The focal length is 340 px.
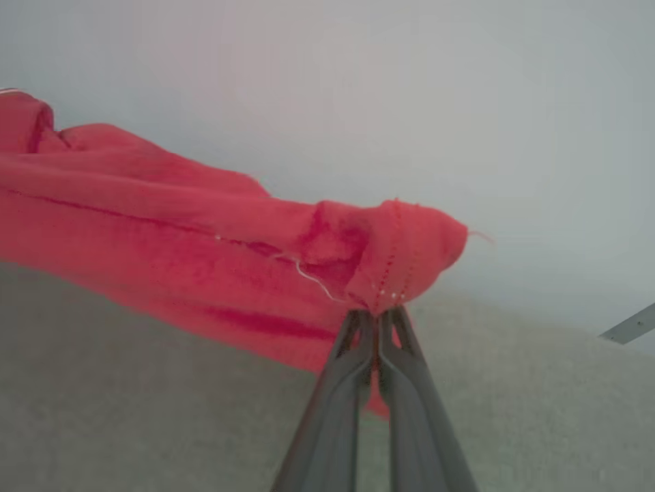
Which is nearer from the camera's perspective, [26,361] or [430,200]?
[26,361]

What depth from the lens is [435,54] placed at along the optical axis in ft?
0.81

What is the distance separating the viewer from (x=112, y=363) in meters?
0.21

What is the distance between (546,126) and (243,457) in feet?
1.04

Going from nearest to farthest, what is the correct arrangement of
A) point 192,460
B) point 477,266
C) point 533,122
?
point 192,460 → point 533,122 → point 477,266

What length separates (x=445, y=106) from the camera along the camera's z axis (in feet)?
0.90

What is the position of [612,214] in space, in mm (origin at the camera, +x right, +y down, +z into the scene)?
(275, -30, 293)

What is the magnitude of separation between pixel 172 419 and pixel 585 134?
1.173 feet

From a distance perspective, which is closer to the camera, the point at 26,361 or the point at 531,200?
the point at 26,361

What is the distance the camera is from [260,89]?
31.7 cm

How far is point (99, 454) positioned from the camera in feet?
0.60

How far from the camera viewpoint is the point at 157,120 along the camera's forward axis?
381mm

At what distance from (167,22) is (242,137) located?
113 mm

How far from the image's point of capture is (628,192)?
0.27 metres

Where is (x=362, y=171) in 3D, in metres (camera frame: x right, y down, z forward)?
(0.037, -0.077, 0.347)

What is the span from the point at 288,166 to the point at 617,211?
33.4 centimetres

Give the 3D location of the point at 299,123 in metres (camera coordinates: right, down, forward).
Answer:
(-0.027, -0.118, 0.330)

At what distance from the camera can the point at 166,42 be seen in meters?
0.31

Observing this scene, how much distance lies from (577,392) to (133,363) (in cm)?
30.6

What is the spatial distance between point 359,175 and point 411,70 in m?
0.12

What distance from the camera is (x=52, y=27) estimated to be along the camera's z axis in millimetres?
334

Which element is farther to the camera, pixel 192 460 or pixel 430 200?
pixel 430 200

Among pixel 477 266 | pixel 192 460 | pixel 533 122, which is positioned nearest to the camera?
pixel 192 460
